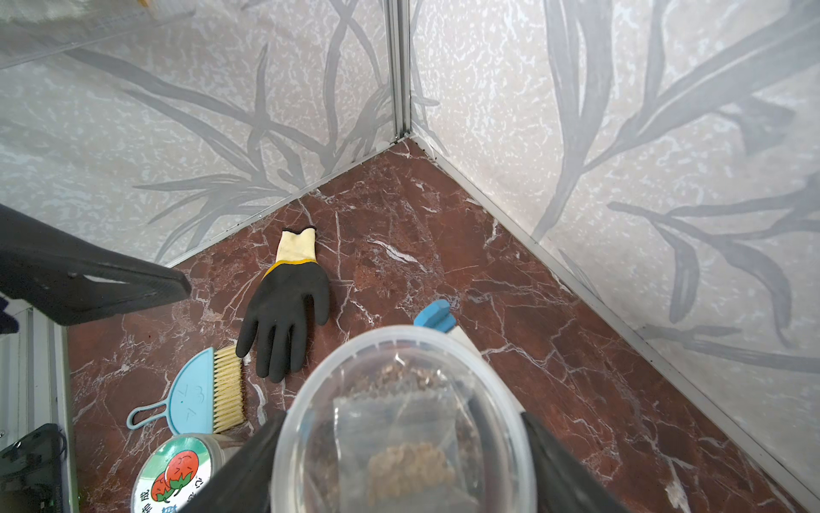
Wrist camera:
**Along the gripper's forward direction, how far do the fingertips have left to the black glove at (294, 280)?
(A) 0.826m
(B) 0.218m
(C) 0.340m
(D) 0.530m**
(C)

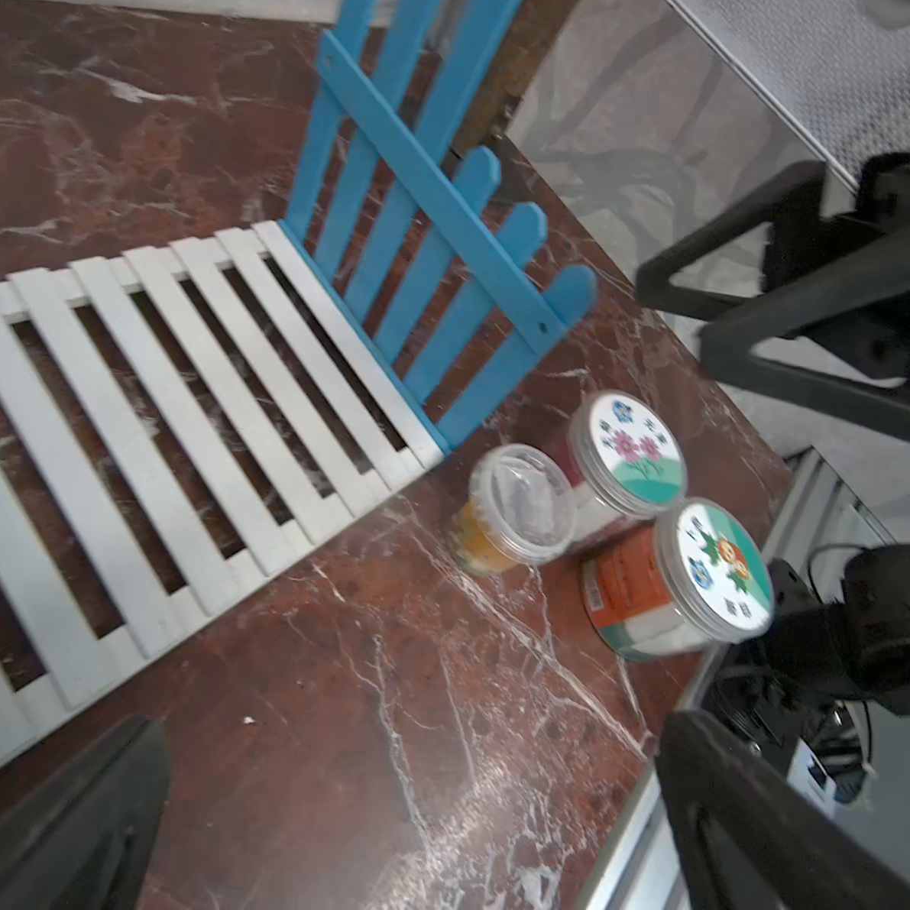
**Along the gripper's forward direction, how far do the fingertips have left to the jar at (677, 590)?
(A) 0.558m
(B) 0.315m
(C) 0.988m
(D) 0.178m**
(D)

